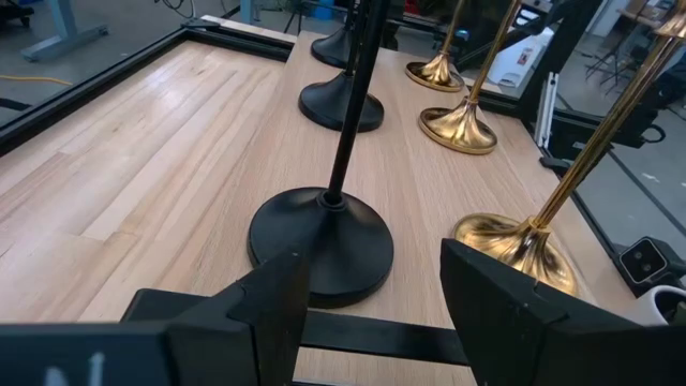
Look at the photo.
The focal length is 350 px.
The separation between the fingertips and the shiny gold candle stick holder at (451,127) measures 19.7 cm.
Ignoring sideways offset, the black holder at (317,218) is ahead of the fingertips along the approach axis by 5.2 cm.
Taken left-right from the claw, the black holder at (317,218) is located 2.3 cm left.
